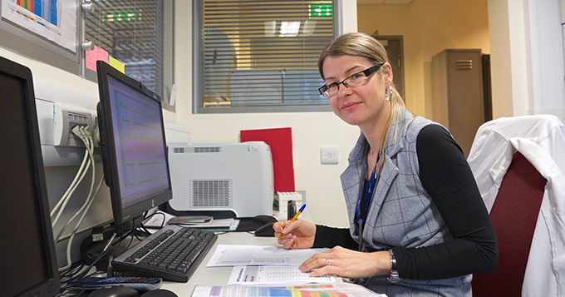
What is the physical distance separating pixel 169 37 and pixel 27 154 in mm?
1907

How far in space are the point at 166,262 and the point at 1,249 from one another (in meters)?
0.42

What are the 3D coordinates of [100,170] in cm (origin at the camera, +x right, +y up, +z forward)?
(-59, -7, 112)

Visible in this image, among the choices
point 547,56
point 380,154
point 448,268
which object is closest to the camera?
point 448,268

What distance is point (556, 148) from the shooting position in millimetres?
968

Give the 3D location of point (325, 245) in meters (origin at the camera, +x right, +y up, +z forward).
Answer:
(0.14, -0.32, 1.13)

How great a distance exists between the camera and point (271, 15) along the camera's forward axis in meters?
2.39

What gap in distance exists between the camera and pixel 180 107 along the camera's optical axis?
2273 millimetres

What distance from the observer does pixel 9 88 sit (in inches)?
18.5

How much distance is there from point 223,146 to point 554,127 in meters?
1.22

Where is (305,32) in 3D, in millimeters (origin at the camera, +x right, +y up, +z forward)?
(158, 804, 2393)

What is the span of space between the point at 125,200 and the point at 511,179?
1.12 m

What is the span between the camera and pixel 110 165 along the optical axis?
77 cm

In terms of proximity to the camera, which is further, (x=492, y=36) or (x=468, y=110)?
(x=468, y=110)

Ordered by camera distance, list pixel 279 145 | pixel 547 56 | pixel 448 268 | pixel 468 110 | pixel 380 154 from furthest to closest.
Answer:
pixel 468 110, pixel 547 56, pixel 279 145, pixel 380 154, pixel 448 268

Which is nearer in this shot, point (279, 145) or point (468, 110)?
point (279, 145)

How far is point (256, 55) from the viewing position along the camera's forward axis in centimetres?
239

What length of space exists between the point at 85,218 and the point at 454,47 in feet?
14.7

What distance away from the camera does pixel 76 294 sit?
68 cm

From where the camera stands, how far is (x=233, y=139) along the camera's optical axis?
7.38 feet

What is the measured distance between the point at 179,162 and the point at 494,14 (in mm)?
2891

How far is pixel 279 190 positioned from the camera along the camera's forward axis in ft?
7.15

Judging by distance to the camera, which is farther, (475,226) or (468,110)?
(468,110)
